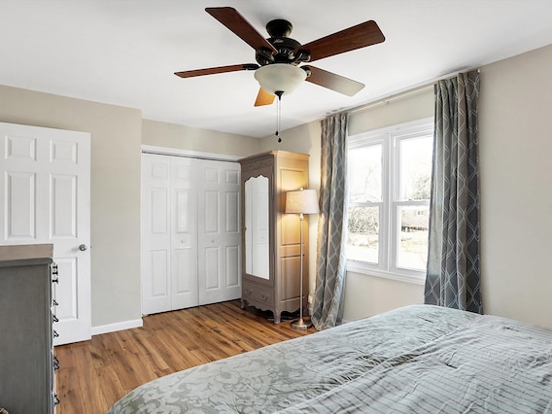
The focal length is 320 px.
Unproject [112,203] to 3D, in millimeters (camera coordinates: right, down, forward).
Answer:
(-1794, -37, 3551)

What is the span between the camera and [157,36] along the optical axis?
2.15 m

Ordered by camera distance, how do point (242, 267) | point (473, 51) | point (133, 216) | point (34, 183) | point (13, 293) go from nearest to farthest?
point (13, 293) → point (473, 51) → point (34, 183) → point (133, 216) → point (242, 267)

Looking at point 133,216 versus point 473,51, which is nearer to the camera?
point 473,51

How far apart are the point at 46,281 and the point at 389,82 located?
2874 millimetres

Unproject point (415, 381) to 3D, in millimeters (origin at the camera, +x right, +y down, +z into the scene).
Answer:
(511, 639, 1182)

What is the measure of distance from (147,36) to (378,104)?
7.33ft

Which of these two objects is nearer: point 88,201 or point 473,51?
point 473,51

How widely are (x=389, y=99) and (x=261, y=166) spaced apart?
167cm

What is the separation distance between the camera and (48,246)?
1755 millimetres

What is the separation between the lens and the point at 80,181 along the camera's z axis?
3241 millimetres

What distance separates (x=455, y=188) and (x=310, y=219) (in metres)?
1.84

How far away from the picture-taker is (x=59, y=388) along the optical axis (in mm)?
2435

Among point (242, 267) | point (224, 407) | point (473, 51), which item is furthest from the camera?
point (242, 267)

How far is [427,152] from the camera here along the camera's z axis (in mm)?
3017

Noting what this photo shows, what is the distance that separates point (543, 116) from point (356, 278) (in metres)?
2.16

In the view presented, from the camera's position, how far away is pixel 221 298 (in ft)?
15.6

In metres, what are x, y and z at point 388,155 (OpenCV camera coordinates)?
(1.14, -0.52, 3.27)

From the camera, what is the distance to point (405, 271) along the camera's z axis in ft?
10.1

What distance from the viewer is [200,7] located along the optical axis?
1.84 meters

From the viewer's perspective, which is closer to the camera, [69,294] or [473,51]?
[473,51]

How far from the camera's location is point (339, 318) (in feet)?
11.9

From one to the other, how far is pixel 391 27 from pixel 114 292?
3584mm
